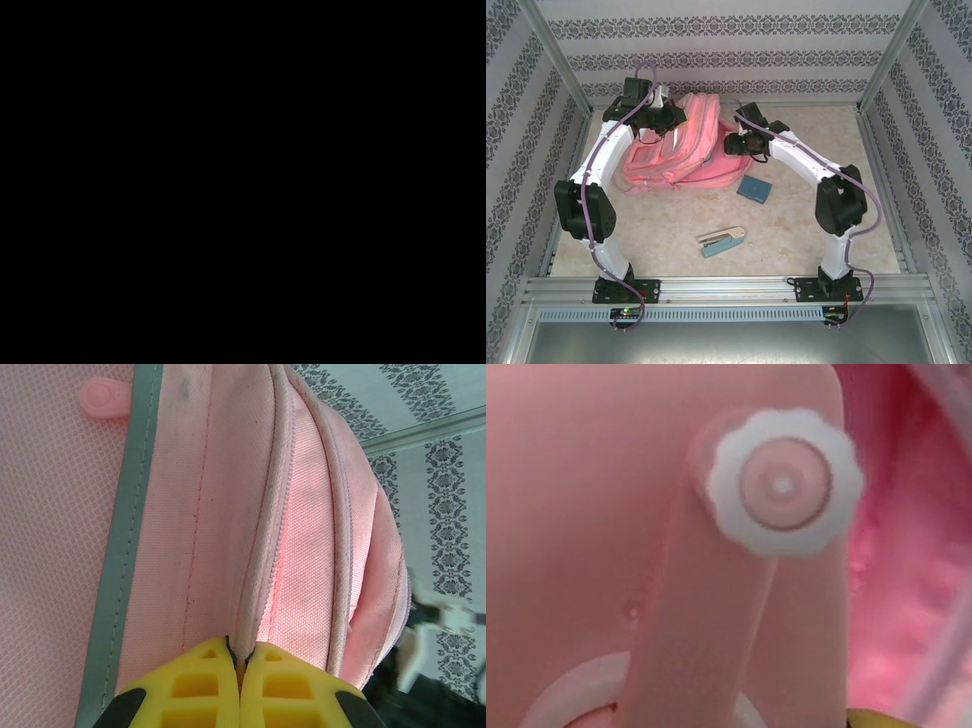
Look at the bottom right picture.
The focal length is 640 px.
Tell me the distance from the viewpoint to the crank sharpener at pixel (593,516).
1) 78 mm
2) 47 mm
1
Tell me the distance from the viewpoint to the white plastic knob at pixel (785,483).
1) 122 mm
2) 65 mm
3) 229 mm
2
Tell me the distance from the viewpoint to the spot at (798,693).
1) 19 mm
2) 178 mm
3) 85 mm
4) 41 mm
3
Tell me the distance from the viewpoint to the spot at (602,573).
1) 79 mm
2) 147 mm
1
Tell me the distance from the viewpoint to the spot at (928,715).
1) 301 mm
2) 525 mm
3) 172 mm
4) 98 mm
3
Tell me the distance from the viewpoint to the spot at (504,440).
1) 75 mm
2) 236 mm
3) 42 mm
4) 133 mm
1
